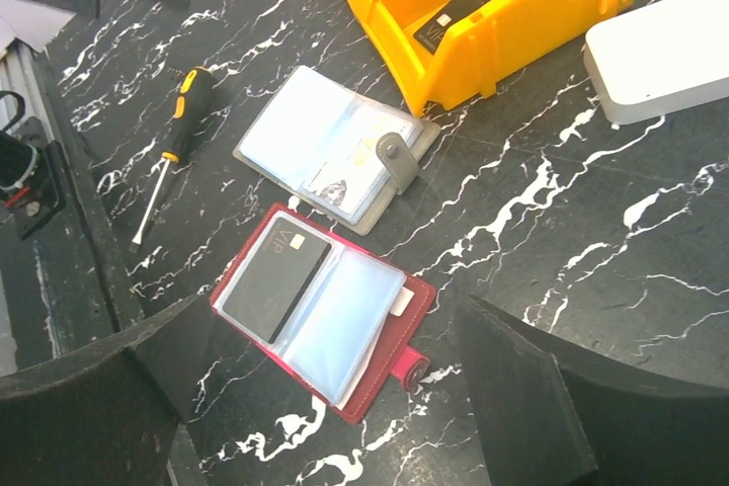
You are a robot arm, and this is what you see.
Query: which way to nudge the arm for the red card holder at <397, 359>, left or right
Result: Right
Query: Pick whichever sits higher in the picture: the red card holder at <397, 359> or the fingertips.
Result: The fingertips
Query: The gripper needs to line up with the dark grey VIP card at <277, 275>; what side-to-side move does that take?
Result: Left 35 mm
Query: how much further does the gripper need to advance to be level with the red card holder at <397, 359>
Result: About 44 mm
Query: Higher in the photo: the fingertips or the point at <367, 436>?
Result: The fingertips
